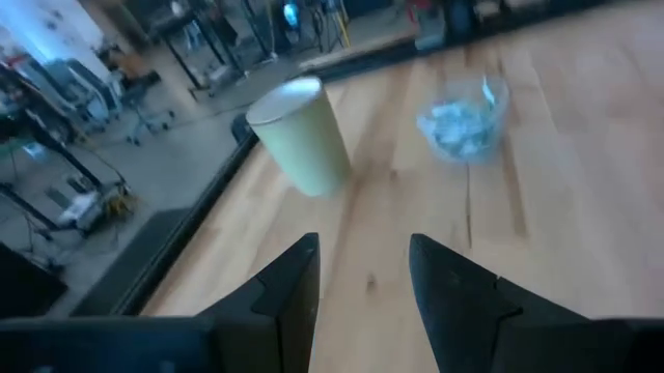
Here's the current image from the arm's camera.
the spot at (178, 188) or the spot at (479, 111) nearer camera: the spot at (479, 111)
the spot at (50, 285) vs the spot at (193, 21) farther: the spot at (193, 21)
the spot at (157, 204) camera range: 2.53m
